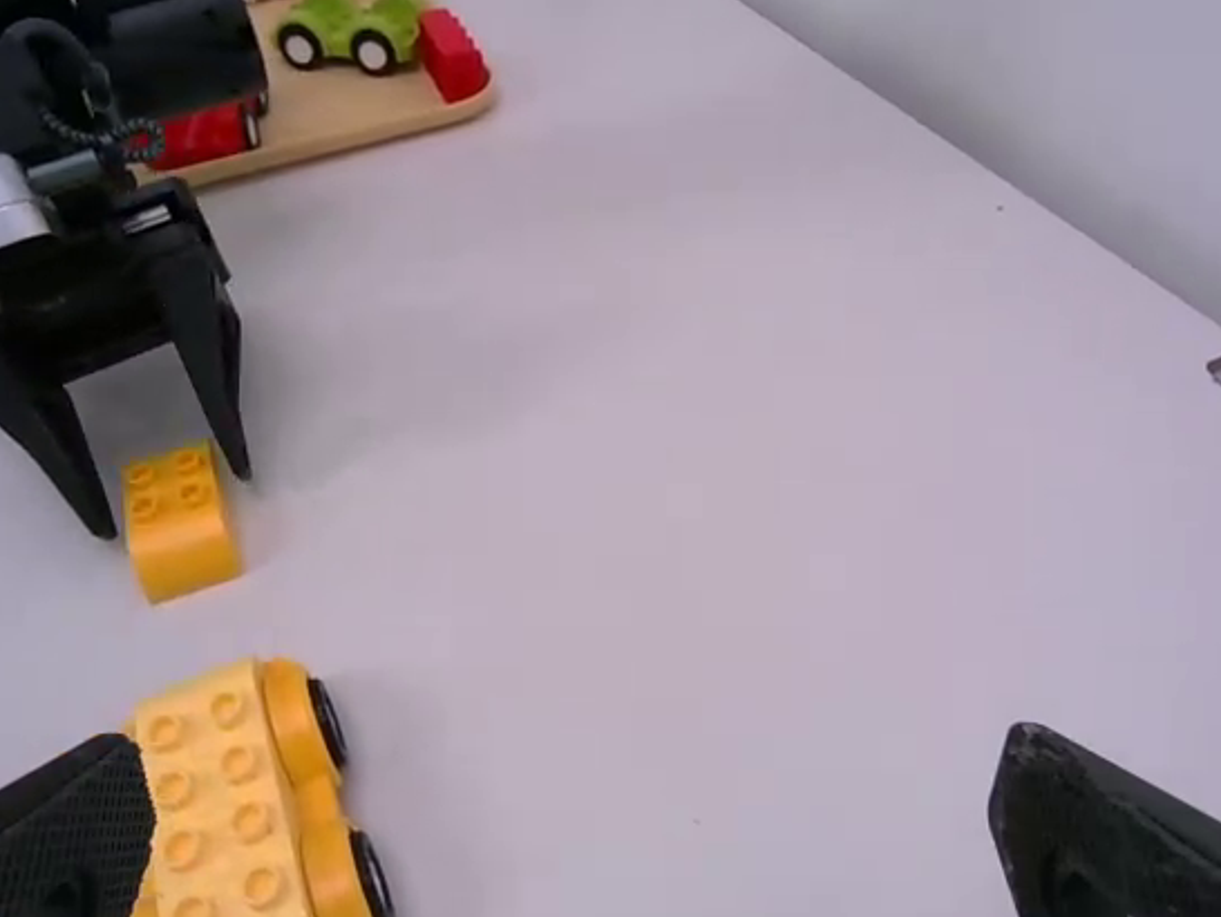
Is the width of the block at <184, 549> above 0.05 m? no
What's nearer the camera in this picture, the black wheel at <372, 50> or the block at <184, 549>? the block
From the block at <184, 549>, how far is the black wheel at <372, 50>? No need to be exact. 0.36 m
